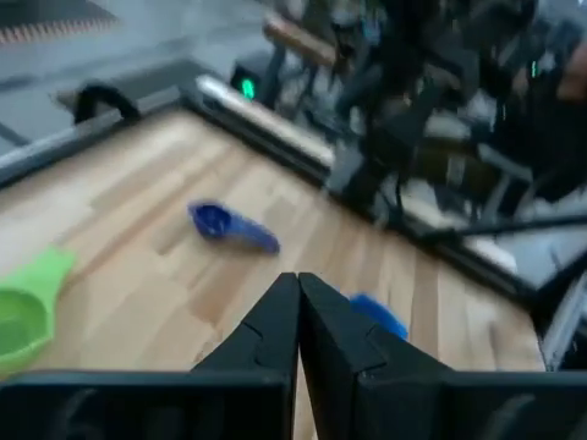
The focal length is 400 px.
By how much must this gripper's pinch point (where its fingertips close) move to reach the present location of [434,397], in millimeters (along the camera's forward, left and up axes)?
(-70, -12, 3)

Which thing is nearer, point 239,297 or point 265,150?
point 239,297

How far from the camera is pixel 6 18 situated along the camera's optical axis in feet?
7.943

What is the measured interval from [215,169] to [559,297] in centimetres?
60.5

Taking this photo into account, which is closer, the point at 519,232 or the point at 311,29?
the point at 519,232

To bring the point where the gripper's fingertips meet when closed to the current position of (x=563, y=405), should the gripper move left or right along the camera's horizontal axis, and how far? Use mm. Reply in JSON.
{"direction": "right", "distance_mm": 23}

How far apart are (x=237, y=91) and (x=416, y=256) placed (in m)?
1.839

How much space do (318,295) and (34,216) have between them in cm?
42.7

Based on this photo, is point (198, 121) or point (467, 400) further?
point (198, 121)

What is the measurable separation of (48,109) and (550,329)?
2.233 meters

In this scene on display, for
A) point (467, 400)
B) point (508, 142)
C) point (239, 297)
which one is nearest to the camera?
point (467, 400)

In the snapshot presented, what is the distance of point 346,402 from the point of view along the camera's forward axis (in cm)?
6.5

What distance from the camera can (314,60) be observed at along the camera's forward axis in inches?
64.13

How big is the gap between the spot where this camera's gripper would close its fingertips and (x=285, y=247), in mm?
453

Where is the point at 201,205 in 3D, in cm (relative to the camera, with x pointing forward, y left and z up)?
(50.9, 12.1, 1.8)

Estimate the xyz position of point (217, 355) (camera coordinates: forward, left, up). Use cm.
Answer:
(6.1, 1.2, -2.1)

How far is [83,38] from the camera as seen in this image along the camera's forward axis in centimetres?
268.8

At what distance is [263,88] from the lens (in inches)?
79.46

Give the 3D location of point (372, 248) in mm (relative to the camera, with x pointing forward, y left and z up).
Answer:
(661, -128, -47)

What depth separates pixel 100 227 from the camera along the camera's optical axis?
1.432 feet

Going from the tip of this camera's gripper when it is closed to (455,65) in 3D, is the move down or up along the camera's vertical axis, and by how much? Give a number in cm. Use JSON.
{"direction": "up", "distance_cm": 16.7}

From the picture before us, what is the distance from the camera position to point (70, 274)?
14.85 inches

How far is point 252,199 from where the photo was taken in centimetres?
61.2

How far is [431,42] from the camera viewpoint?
401mm

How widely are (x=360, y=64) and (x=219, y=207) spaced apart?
0.805 feet

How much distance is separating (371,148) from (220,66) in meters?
3.044

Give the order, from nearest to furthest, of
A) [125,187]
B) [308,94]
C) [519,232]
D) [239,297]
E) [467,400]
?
[467,400] → [239,297] → [125,187] → [519,232] → [308,94]
